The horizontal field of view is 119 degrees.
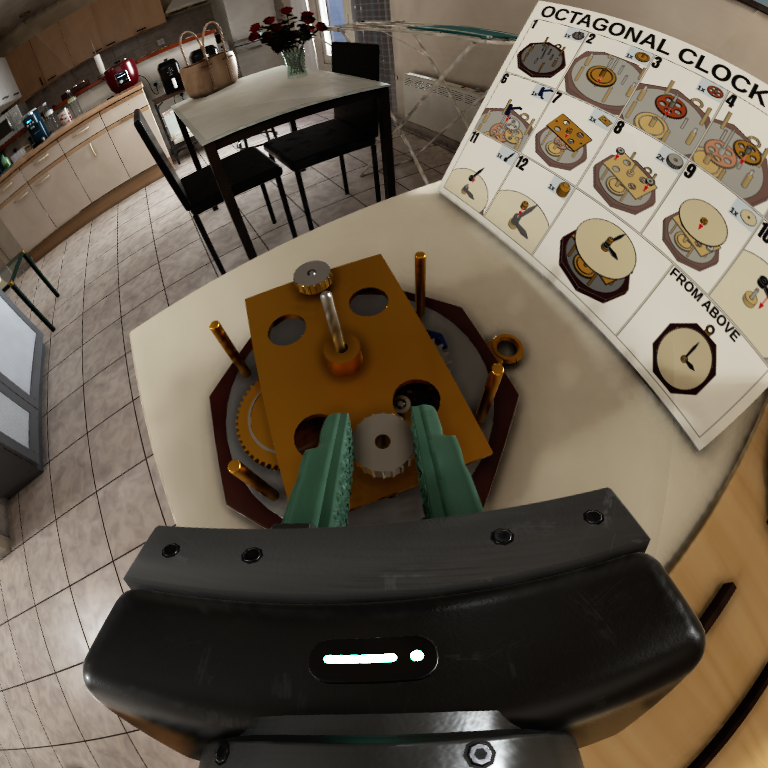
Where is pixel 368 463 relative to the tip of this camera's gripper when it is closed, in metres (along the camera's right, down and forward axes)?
(-0.006, 0.013, -0.010)

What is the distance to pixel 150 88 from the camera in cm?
211.7

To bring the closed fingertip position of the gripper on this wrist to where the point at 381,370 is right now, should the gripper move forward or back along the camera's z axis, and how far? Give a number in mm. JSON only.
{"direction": "forward", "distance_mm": 61}

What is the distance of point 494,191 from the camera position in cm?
36.5

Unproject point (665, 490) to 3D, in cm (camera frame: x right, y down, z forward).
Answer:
(22.3, 8.4, 22.5)

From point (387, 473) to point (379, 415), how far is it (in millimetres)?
26

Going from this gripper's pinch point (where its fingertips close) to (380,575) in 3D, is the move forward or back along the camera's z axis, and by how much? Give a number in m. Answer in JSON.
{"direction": "back", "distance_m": 0.102}

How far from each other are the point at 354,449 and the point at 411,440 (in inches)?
0.97

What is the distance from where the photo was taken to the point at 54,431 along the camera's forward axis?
1240mm

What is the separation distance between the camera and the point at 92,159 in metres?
1.902

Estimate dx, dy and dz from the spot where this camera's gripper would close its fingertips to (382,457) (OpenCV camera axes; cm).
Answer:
(0.0, 1.1, -0.9)

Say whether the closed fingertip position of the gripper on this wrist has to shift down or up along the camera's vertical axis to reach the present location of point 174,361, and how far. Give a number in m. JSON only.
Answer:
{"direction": "up", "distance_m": 0.042}

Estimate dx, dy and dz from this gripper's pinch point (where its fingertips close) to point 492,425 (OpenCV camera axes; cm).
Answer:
(7.6, 0.9, 8.4)

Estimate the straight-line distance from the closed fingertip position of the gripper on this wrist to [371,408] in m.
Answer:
0.049

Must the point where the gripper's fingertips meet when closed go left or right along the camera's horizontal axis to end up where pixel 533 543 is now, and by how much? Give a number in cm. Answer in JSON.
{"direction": "right", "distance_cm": 3.0}

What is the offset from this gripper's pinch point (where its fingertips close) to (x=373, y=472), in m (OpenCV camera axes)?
(-0.003, 0.017, -0.011)

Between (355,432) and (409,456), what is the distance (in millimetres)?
26

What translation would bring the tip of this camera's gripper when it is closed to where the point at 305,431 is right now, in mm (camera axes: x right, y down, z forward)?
(-52, 12, 83)

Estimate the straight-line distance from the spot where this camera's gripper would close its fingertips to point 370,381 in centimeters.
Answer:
6.2

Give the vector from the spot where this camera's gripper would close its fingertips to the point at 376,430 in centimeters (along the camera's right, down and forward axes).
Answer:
(-0.2, 0.0, -0.3)
